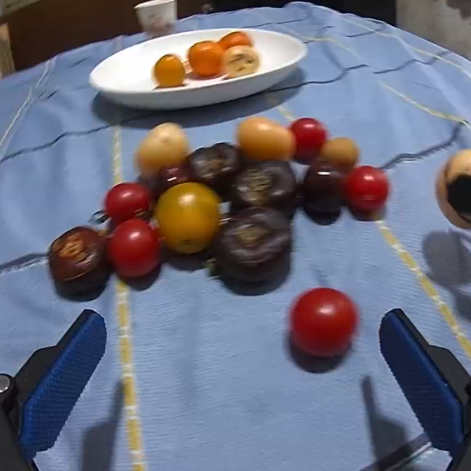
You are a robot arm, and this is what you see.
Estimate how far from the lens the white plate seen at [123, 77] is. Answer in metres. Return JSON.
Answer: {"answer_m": 0.374}
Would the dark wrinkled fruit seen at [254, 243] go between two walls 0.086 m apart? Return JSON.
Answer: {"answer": true}
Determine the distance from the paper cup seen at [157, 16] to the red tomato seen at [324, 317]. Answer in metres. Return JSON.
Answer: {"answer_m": 0.558}
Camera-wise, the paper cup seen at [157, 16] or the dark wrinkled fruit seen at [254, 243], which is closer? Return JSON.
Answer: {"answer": "dark wrinkled fruit"}
